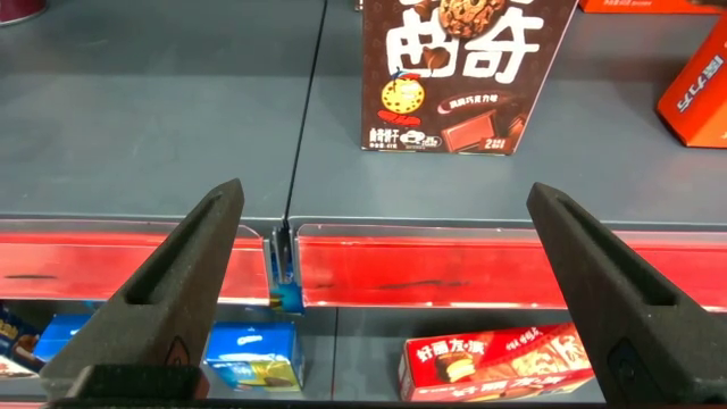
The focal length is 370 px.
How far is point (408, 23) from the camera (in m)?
0.19
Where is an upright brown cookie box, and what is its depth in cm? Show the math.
Location: (454, 74)
Opposite edges: (363, 75), (546, 77)
Apparent size = sqrt((546 - 363)**2 + (77 - 75)**2) = 183 px
True size ~ 10.8 cm
Depth = focal length * true size / apparent size = 370 * 10.8 / 183 = 21.8 cm
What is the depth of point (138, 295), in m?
0.07
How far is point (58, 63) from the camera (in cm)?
30.1
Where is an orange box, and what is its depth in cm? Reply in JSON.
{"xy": [699, 91], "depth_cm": 24.3}
